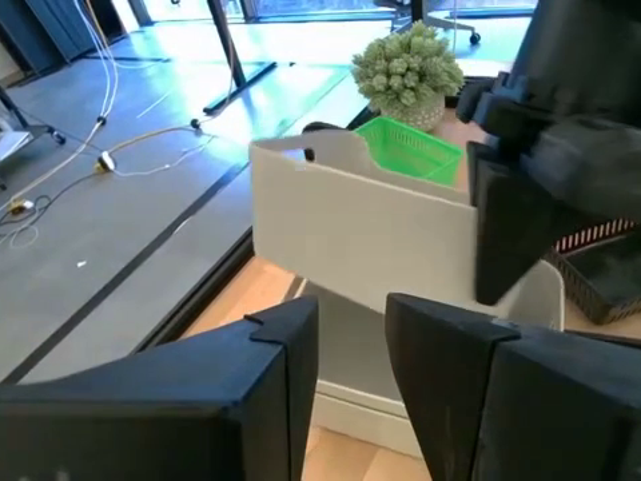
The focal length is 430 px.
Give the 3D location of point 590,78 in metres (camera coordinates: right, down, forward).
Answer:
(0.103, -0.062, 0.167)

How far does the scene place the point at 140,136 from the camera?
2574 mm

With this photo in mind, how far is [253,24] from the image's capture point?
3.87 metres

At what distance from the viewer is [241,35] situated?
12.207 ft

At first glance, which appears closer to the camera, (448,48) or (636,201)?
(636,201)

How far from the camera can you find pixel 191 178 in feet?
7.03

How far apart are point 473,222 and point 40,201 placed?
8.427 feet

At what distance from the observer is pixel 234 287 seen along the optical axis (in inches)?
20.42

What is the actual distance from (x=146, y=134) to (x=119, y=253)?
3.428 ft

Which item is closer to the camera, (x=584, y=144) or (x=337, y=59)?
(x=584, y=144)

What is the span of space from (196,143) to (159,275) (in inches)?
39.32

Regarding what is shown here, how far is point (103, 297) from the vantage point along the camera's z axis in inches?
63.91

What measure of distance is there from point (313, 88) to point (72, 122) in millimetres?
1673

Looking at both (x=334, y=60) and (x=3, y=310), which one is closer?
(x=3, y=310)

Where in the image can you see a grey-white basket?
(361, 219)

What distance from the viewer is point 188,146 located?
239.4 cm

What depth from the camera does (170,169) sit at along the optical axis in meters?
2.25

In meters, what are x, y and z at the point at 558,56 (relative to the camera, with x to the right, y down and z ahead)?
(0.093, -0.072, 0.170)
